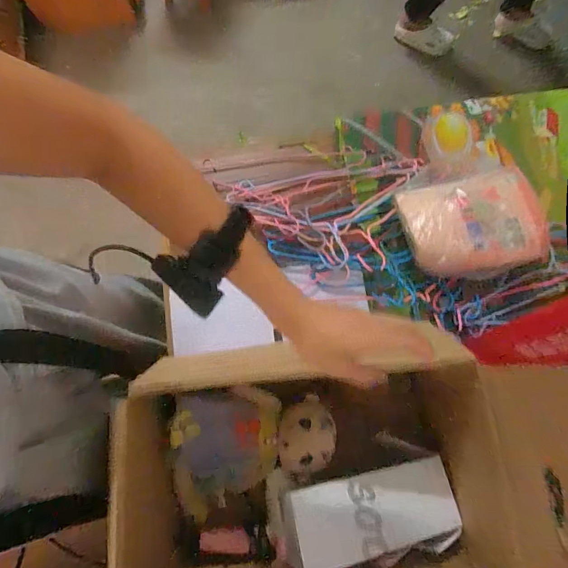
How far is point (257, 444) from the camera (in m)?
0.516
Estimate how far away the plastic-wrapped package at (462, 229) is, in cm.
69.4
